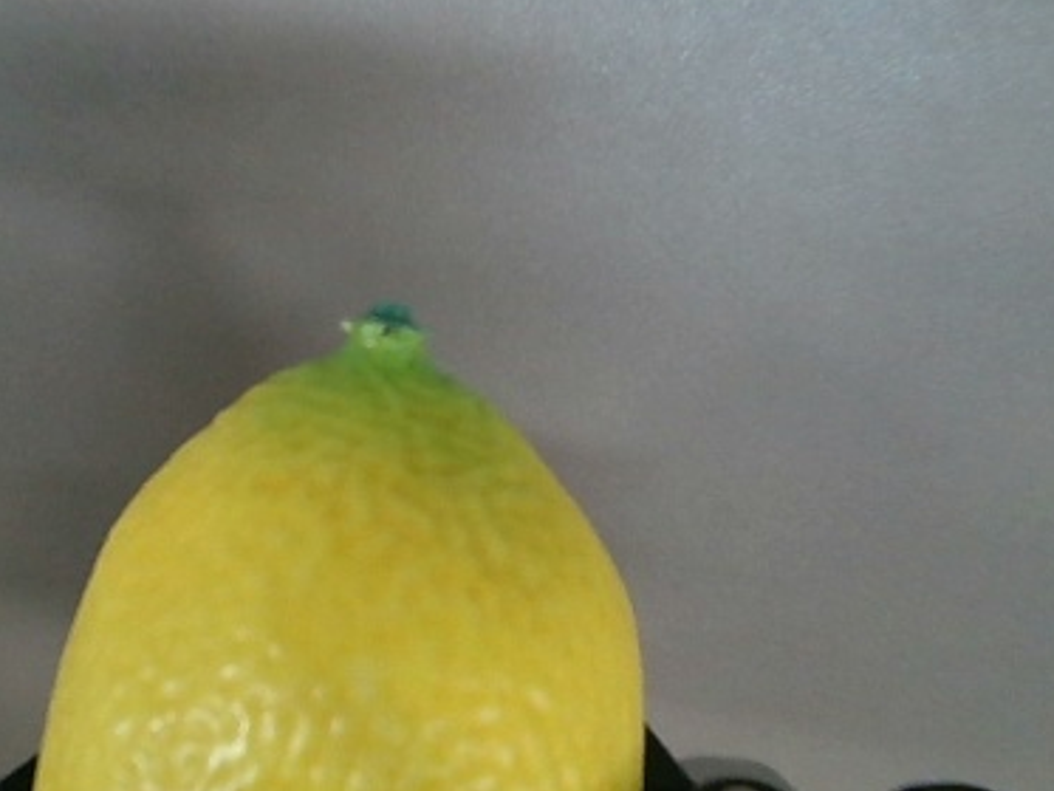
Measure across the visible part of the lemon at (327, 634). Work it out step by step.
Physical size ≈ 5.3 cm
Endpoints: (72, 634), (634, 634)
Size in pixels = 634 − 72 = 562 px
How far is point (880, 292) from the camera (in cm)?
22.0
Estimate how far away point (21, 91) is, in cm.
21.6
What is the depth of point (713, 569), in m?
0.23
